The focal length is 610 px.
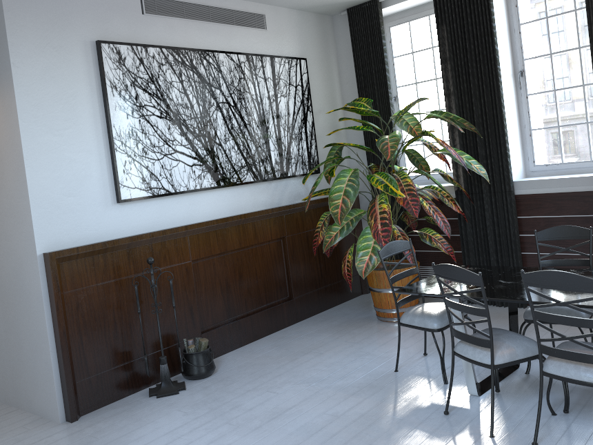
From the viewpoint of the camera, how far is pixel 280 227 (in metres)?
6.22

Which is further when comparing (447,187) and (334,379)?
(447,187)

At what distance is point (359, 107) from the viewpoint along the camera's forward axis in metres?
5.64

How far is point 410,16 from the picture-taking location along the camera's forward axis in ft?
22.0

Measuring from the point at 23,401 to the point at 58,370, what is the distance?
60 cm

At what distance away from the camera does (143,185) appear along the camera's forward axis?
4.98m

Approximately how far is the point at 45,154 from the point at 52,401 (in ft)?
5.81

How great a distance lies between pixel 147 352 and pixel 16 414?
1049 millimetres

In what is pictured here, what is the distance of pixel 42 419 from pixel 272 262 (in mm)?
2517

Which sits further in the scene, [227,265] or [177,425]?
[227,265]

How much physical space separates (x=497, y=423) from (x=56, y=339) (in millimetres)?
2989

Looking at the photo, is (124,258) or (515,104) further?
(515,104)

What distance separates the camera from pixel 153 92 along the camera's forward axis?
5.07 m

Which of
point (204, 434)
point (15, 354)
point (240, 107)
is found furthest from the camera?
point (240, 107)

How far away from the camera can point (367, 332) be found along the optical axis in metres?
5.72

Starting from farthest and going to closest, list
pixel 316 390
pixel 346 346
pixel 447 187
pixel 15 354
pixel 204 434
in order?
pixel 447 187, pixel 346 346, pixel 15 354, pixel 316 390, pixel 204 434

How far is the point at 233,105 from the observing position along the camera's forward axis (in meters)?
5.77

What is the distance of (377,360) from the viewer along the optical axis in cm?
493

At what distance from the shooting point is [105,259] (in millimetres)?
4700

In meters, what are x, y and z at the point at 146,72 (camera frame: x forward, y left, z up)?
(5.02, 1.25, 1.24)

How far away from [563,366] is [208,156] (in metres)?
3.46

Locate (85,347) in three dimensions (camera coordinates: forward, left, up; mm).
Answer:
(4559, 1553, -914)

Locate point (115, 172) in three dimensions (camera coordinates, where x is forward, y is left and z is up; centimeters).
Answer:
(478, 142, 39)
